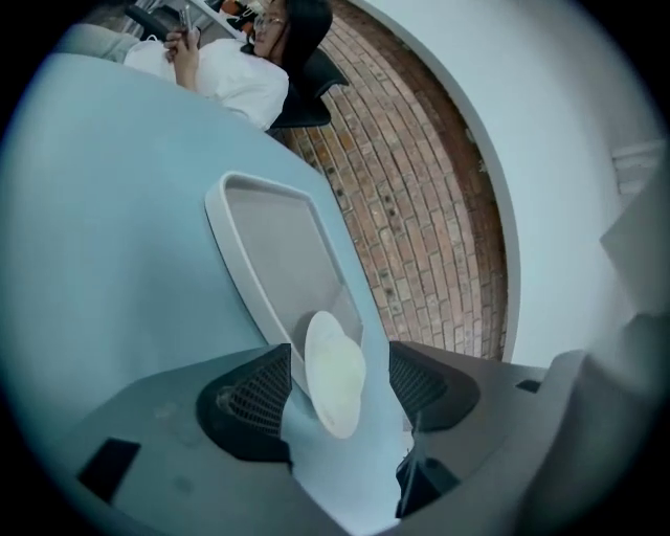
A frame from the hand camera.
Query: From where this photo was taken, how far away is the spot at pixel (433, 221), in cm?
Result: 61.0 cm.
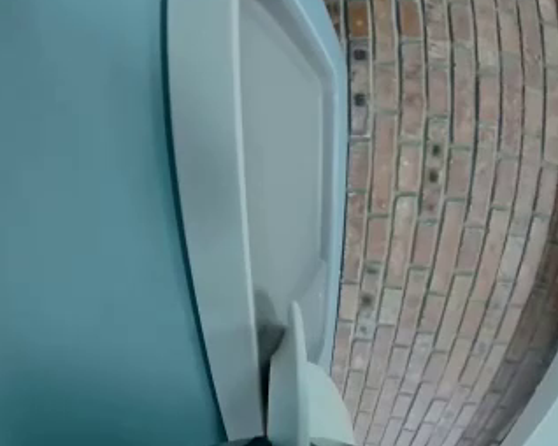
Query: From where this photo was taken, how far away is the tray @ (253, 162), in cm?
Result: 14.6 cm.
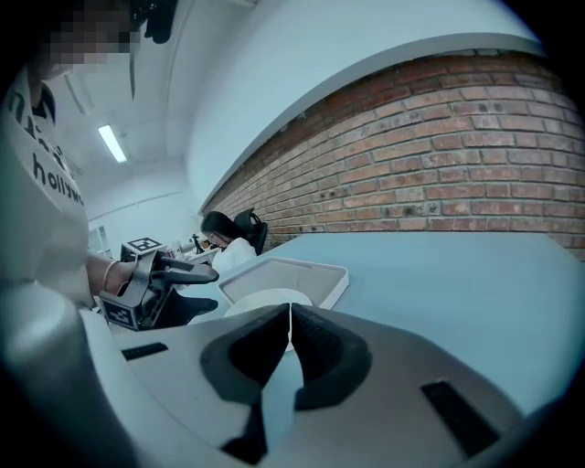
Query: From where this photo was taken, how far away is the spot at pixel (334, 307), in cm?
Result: 24.4 cm.
